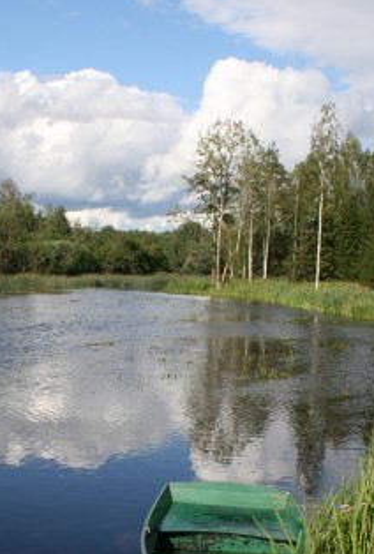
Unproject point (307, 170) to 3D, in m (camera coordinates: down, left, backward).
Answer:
(-8.79, -10.00, -66.04)

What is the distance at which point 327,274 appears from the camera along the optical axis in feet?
219

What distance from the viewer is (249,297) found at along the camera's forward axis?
5828 cm

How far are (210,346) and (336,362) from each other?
5606mm

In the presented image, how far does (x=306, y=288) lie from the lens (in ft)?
178

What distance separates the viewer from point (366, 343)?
99.1 feet

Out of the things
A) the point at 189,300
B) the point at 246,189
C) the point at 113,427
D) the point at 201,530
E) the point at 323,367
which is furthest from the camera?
the point at 246,189

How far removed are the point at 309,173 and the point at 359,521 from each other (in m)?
61.1

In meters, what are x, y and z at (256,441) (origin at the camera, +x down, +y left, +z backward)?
(3.05, -1.29, -14.19)

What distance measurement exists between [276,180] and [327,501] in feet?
230

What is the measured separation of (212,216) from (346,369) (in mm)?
44480

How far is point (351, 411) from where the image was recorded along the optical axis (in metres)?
17.2

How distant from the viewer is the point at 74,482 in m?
11.2

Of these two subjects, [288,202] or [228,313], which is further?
[288,202]

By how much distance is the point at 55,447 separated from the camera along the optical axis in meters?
13.2

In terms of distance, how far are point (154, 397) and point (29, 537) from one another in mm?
9620

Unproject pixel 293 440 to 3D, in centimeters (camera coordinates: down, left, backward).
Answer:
(305, -199, -1435)

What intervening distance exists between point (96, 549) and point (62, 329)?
26.2m

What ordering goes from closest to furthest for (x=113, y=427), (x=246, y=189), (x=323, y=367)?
(x=113, y=427), (x=323, y=367), (x=246, y=189)

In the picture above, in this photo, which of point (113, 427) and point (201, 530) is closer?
point (201, 530)

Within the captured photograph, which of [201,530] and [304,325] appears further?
[304,325]

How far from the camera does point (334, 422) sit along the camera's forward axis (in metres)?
16.0

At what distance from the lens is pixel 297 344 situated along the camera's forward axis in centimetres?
2936
